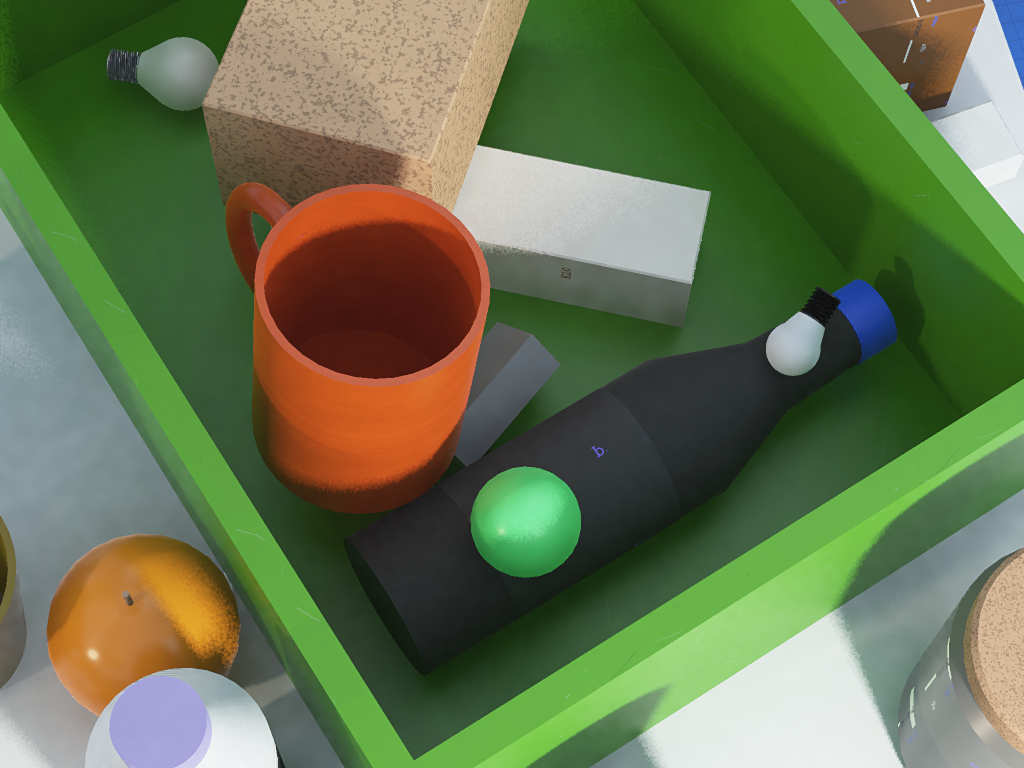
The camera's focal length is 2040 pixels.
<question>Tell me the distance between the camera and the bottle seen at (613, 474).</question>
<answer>around 76.5 centimetres</answer>
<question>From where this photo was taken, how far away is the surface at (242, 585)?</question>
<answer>around 76.0 centimetres</answer>
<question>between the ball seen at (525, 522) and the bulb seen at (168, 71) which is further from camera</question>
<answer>the bulb</answer>
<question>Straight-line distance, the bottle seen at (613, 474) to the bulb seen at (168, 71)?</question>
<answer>around 26.8 centimetres</answer>
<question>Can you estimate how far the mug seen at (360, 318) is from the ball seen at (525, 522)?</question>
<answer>around 12.5 centimetres</answer>
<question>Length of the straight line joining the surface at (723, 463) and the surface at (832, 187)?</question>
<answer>around 13.3 centimetres</answer>
